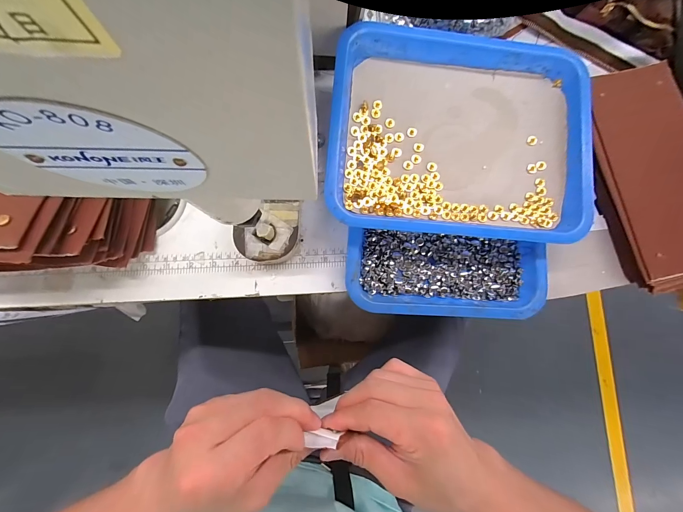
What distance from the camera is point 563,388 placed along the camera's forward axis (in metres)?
1.185

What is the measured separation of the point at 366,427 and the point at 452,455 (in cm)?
6.1

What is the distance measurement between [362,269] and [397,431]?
0.171m

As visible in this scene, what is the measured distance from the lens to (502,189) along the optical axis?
0.336m

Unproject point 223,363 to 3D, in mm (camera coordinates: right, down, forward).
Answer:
(-187, 170, 465)

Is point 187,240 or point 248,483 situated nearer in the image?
point 248,483

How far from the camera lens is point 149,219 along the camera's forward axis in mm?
338

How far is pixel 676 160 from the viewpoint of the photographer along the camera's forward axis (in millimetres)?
344

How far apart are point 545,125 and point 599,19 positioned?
161mm

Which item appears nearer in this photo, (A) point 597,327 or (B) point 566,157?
(B) point 566,157

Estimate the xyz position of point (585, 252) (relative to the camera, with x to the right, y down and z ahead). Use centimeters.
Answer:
(30.0, -0.4, 36.3)

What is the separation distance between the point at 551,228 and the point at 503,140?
11.4 cm

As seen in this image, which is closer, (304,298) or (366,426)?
(366,426)

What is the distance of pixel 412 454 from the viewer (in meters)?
0.202

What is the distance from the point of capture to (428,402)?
224 mm

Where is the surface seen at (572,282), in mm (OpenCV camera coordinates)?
(285, 33, 363)

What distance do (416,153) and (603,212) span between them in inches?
9.65

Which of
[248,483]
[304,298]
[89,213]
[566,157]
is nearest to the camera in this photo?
[248,483]

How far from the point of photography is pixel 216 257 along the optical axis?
345 mm

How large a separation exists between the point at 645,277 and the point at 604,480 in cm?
118.2

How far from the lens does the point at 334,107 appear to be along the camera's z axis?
1.009 ft

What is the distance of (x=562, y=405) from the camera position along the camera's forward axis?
1180 millimetres

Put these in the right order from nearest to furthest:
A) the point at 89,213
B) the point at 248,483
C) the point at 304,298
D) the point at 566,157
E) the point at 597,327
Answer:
the point at 248,483 → the point at 89,213 → the point at 566,157 → the point at 304,298 → the point at 597,327
